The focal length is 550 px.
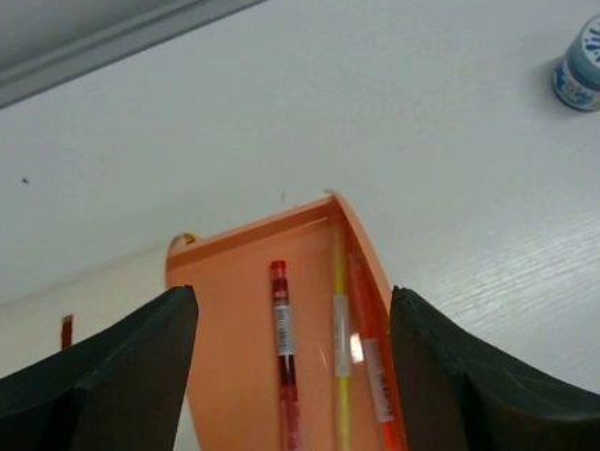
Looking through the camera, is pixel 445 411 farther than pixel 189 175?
No

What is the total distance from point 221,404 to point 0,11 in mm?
475

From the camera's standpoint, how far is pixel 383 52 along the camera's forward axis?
1.862 feet

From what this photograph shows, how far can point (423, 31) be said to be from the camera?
0.57m

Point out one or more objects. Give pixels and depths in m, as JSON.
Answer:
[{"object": "red pen", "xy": [283, 345], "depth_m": 0.323}, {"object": "cream drum", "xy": [28, 345], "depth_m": 0.282}, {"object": "orange pen", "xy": [377, 388], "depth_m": 0.316}, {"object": "yellow pen", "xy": [342, 379], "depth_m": 0.316}]

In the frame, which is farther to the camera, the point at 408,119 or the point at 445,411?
the point at 408,119

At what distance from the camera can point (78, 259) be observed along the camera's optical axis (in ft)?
1.79

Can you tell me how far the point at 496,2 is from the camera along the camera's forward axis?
56.9 cm

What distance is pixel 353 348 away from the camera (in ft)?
1.06

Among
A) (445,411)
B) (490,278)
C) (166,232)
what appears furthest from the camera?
(166,232)

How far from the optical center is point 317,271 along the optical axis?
0.34 m

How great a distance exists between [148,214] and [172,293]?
1.409 ft

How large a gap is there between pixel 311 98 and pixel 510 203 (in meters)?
0.22

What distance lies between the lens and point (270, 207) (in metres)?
0.54

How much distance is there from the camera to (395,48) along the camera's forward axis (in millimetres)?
567

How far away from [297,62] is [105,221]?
0.26 meters

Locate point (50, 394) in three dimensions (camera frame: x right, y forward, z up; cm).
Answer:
(-3.6, 7.8, -2.4)

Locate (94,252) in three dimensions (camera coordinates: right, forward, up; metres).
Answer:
(-0.205, 0.546, -0.026)
